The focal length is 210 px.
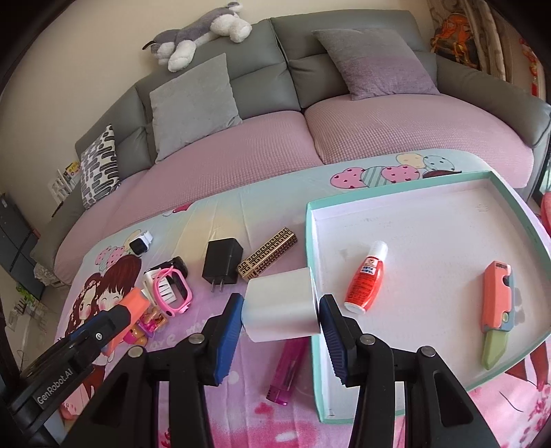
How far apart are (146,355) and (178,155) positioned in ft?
2.580

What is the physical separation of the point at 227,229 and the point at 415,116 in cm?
54.1

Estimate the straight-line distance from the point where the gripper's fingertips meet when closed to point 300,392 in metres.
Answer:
0.098

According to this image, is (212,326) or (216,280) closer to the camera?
(212,326)

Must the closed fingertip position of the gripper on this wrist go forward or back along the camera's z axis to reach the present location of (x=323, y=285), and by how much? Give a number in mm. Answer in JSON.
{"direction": "forward", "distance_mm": 81}

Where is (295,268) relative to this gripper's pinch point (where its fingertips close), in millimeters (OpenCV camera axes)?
(17, -9, 108)

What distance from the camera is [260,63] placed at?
0.687 meters

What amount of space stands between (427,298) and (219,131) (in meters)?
0.801

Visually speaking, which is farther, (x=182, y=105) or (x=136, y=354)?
(x=182, y=105)

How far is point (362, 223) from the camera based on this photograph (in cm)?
24.0

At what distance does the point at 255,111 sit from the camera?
2.462ft

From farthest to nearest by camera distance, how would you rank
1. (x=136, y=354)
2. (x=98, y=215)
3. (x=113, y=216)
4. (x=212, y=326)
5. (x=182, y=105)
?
(x=98, y=215), (x=182, y=105), (x=113, y=216), (x=212, y=326), (x=136, y=354)

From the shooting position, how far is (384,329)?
16.1cm

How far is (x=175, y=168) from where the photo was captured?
0.603 meters

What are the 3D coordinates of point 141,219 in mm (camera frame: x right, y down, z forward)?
(-378, -67, 492)

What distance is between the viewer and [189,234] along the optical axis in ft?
1.107

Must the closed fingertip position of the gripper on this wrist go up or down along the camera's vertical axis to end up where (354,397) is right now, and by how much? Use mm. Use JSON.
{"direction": "down", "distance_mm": 92}

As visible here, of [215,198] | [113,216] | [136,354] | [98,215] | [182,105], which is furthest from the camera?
[98,215]

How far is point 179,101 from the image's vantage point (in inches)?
25.58

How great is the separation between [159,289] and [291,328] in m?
0.191

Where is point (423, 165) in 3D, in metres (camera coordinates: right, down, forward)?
(0.236, -0.127, 0.271)

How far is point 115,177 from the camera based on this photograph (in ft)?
2.750

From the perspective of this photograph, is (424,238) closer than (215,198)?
Yes

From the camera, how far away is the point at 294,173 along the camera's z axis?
0.361m

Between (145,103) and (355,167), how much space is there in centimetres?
120.2

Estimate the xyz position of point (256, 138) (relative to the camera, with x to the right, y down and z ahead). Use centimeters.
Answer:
(-6.5, -29.7, 54.5)

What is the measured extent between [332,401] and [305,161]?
42.6 cm
